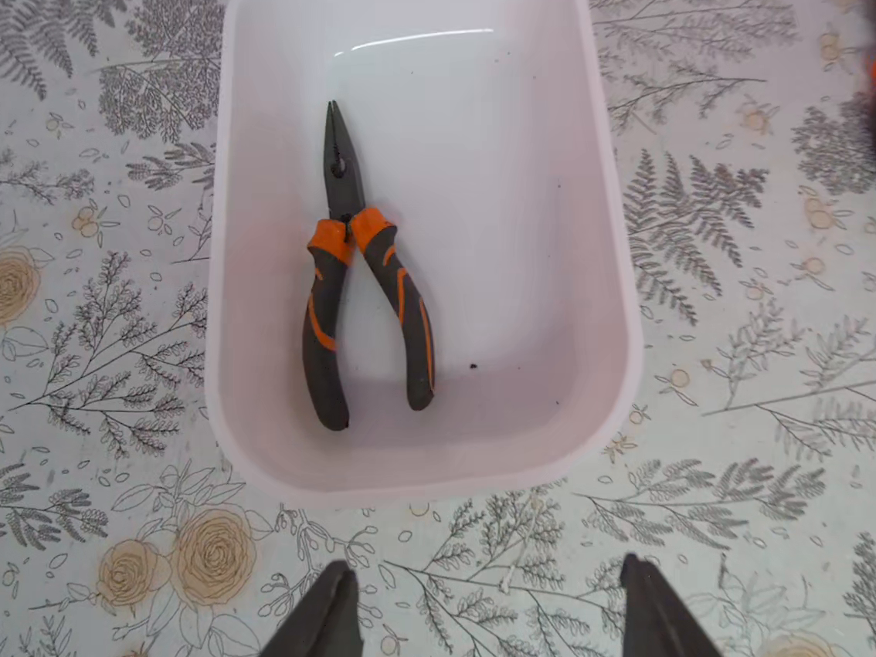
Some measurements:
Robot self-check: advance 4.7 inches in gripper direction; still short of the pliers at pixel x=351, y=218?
Yes.
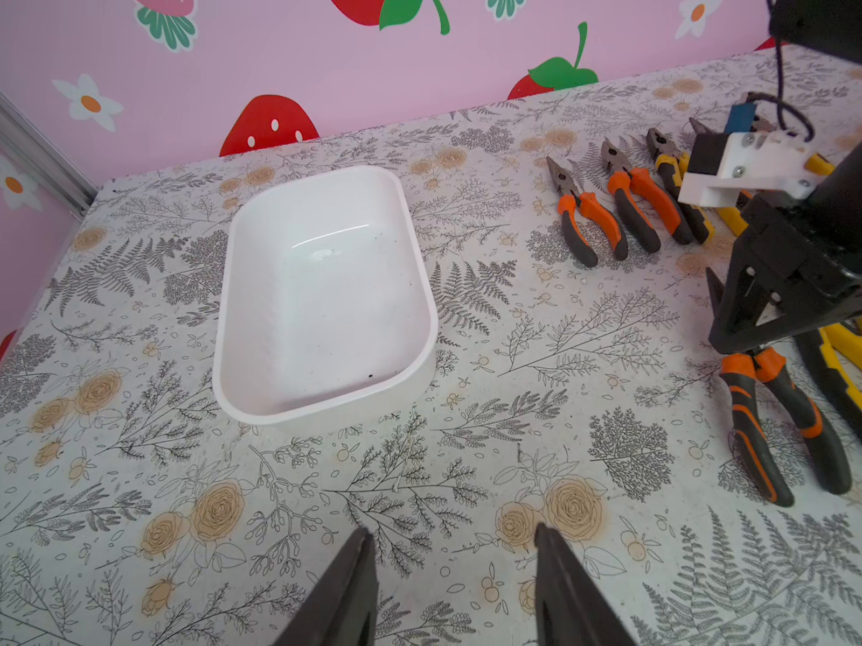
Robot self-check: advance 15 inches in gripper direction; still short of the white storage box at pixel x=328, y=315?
No.
